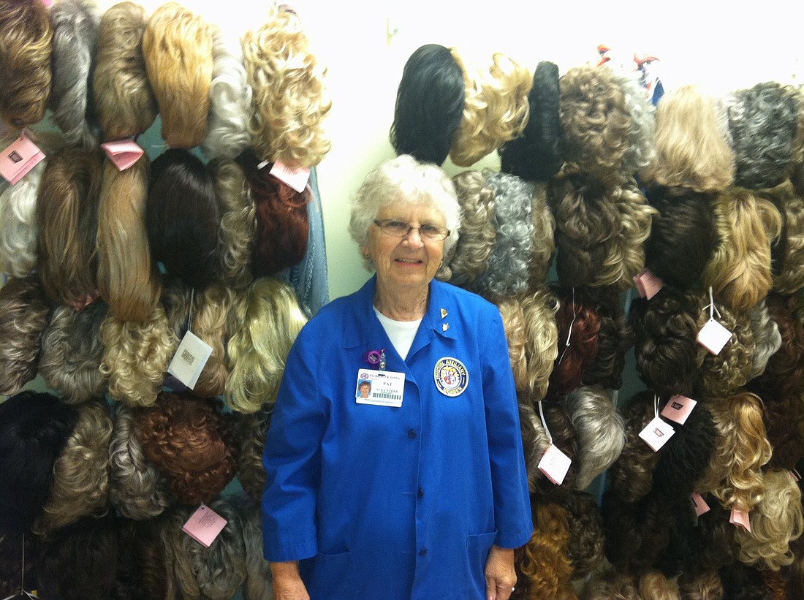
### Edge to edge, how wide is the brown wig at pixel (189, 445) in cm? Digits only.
18

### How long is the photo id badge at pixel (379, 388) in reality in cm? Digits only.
9

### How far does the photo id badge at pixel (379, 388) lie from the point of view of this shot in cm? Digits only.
124

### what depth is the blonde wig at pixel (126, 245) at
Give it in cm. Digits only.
123

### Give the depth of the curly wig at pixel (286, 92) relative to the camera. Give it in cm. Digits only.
126

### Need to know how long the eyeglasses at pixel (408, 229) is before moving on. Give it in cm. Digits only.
14

